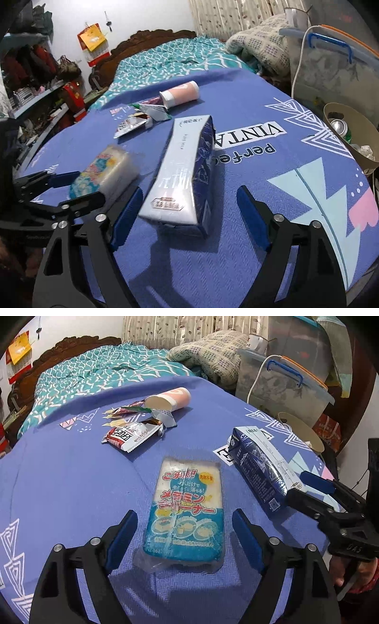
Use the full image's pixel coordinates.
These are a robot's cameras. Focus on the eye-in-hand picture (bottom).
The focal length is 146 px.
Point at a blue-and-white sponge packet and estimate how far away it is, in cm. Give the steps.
Pixel: (187, 510)
Opposite edges: (150, 509), (223, 515)
Apparent size = √((223 − 150)² + (515 − 509)²) = 73 px
Physical size ≈ 6.1 cm
Distance from the camera = focal length × physical size / apparent size = 146 × 6.1 / 73 = 12.2 cm
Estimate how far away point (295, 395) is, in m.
0.39
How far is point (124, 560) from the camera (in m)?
0.11
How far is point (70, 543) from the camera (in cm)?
11.1
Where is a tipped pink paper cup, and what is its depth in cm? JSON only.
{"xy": [170, 399], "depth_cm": 25.3}
